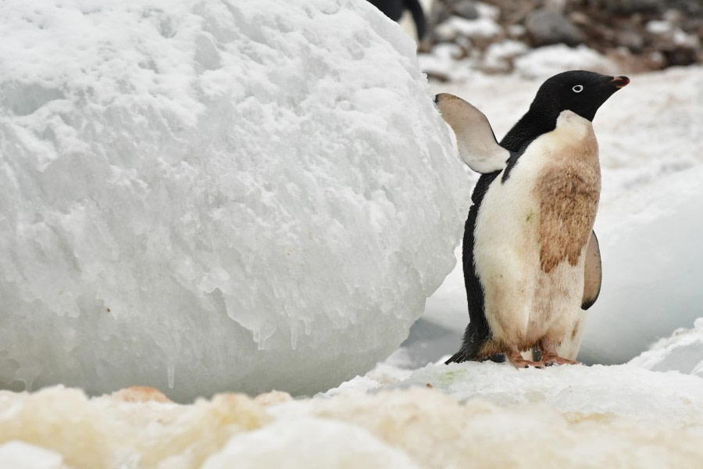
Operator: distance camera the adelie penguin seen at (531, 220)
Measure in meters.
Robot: Roughly 2.534 m
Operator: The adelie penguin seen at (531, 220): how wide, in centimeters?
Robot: Roughly 25.5 cm
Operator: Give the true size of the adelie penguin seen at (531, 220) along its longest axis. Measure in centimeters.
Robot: Roughly 60.0 cm
